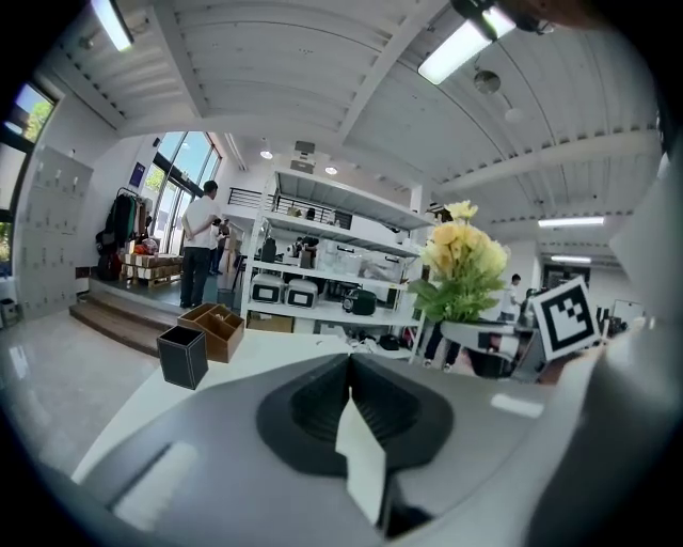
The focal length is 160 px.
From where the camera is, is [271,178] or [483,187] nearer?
[271,178]

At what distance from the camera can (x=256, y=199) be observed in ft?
19.402

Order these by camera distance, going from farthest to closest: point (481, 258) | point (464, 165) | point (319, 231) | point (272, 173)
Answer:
point (464, 165), point (319, 231), point (272, 173), point (481, 258)

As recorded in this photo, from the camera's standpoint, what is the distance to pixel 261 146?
4.721 m

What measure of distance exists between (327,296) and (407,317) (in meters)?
2.369

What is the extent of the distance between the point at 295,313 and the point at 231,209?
6675mm

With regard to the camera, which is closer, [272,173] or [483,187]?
[272,173]

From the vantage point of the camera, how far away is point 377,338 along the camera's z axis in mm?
2128

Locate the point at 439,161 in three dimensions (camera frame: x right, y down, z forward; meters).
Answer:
(1.365, -1.618, 1.855)

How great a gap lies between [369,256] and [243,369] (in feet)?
4.576

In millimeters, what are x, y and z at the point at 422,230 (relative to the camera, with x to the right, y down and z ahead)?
(1152, -646, 2220)

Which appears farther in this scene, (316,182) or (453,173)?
(453,173)

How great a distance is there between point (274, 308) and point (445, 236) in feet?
4.445

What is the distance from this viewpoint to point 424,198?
2.210 meters

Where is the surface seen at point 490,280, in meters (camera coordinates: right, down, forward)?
(0.193, 0.009, 0.170)

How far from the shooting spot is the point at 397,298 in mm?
2314

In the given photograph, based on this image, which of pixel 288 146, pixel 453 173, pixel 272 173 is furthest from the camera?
pixel 288 146

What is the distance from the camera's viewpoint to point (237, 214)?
5.672 metres

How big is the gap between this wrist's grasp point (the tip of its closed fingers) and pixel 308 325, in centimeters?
146.6

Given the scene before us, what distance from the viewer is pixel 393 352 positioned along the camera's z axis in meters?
1.793

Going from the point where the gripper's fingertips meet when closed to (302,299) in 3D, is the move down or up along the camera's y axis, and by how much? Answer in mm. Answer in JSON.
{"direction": "down", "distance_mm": 185}

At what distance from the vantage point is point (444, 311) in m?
0.202

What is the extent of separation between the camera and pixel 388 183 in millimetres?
6833

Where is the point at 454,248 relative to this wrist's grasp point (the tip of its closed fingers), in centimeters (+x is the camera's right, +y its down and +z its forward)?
(13.9, -8.7, 8.0)

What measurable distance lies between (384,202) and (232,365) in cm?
168.6

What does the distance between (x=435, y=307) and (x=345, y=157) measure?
2383mm

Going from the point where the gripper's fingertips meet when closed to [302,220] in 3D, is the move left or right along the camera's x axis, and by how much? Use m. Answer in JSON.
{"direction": "left", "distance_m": 0.354}
